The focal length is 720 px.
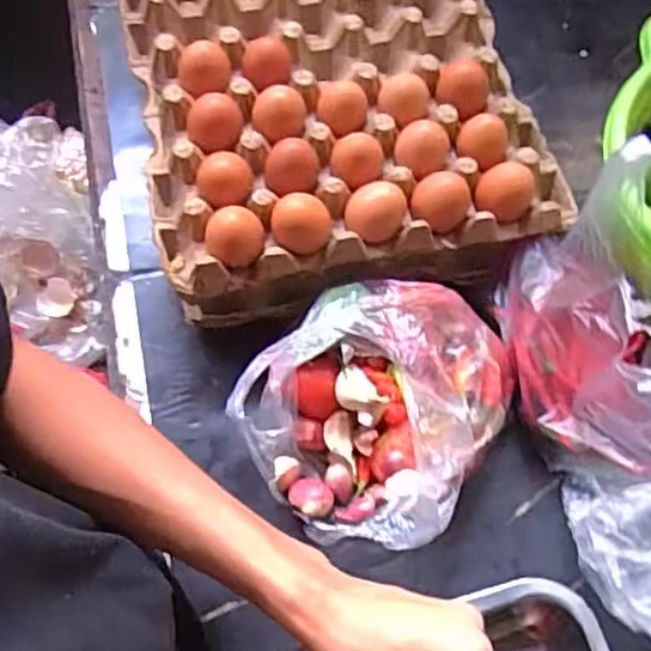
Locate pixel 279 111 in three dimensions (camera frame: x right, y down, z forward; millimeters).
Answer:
(-35, -161, 528)

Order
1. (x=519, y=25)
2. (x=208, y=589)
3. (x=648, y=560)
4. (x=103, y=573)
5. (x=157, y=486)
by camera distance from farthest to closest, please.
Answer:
(x=519, y=25)
(x=208, y=589)
(x=648, y=560)
(x=157, y=486)
(x=103, y=573)

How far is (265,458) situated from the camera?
0.507m

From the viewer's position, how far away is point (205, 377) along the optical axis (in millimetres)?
553

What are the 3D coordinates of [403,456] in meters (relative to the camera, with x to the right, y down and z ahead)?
(0.055, 0.091, 0.507)

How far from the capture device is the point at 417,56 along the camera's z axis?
0.570m

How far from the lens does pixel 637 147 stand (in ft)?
1.316

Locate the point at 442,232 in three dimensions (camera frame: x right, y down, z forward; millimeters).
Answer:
(86, -69, 525)

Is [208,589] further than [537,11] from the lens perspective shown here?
No

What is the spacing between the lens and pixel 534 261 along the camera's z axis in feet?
1.699

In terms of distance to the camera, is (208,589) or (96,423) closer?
(96,423)

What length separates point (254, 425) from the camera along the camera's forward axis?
0.502 meters

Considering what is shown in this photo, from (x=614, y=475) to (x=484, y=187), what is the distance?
22.4cm

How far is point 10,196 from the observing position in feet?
2.305

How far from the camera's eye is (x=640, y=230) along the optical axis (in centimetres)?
45.1

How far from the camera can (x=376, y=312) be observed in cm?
48.1

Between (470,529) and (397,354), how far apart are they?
15.5 cm

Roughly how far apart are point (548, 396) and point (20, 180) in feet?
1.724

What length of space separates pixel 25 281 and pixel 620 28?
67.0 cm

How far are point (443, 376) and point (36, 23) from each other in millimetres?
711

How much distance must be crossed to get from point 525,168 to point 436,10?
0.655 feet

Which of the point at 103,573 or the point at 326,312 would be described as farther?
the point at 326,312

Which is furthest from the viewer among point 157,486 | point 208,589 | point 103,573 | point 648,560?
point 208,589
